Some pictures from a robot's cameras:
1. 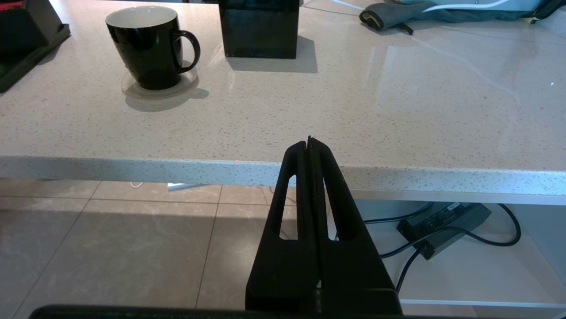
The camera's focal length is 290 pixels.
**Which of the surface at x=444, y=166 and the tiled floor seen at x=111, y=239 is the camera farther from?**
the tiled floor seen at x=111, y=239

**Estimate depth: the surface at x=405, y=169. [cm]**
31.8 centimeters

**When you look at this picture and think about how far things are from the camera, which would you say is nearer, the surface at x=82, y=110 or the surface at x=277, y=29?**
the surface at x=82, y=110

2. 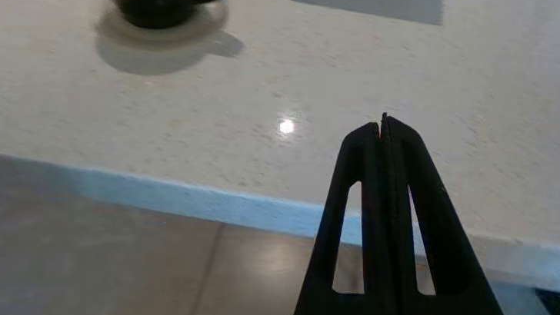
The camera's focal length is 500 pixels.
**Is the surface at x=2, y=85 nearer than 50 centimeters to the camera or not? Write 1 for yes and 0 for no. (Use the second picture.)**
1

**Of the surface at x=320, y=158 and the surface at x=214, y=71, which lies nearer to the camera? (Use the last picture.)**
the surface at x=320, y=158

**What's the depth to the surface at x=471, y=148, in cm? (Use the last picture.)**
33.9 centimeters

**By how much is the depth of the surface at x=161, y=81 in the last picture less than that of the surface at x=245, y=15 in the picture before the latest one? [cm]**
6.5 centimeters

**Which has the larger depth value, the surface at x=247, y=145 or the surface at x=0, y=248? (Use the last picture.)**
the surface at x=0, y=248

